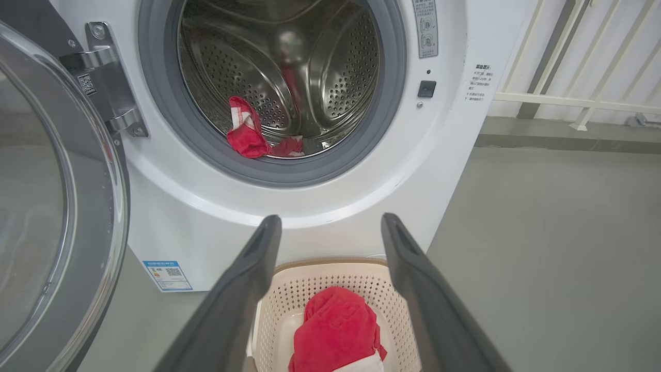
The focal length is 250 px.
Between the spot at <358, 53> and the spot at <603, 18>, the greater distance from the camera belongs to the spot at <603, 18>.
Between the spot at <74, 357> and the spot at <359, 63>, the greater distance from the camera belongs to the spot at <359, 63>.
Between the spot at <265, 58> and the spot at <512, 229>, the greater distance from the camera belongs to the spot at <512, 229>.
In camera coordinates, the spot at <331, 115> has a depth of 66.5 centimetres.
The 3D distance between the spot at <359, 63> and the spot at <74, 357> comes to 62.8 centimetres.
